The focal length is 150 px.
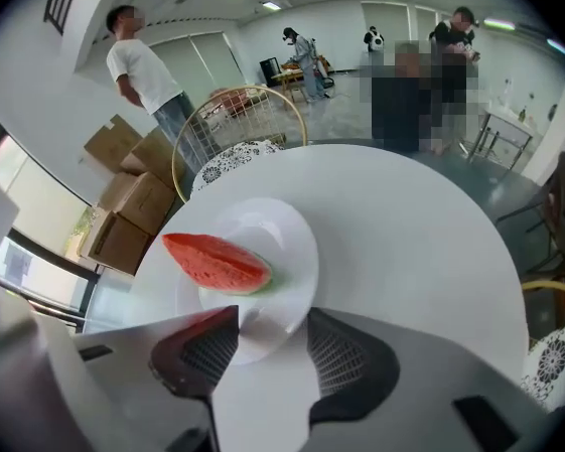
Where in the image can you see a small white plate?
[286, 226]

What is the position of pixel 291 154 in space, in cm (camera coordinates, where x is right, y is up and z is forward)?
(1.3, 9.8, 19.9)

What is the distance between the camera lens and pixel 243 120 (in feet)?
9.988

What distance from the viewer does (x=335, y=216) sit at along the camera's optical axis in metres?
0.142

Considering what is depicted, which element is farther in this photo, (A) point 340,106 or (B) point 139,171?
(A) point 340,106

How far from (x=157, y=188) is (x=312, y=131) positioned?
2.146 meters

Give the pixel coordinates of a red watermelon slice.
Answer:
(216, 262)

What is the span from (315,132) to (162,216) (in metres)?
2.263

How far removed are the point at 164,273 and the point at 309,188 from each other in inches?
8.56

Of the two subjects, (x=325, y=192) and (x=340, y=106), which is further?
(x=340, y=106)

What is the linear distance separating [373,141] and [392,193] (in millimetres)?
1391

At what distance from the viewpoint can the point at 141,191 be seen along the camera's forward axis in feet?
3.874

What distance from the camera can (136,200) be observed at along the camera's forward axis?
1135 millimetres

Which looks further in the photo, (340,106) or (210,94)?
(210,94)

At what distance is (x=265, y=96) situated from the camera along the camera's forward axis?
11.532 feet

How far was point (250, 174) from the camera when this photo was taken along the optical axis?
0.681 ft

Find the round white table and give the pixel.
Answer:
[422, 232]

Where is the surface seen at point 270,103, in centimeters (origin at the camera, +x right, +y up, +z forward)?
(-25.4, 307.3, 323.8)

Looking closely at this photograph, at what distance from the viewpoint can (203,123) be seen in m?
1.064

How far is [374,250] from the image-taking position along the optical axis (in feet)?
0.386
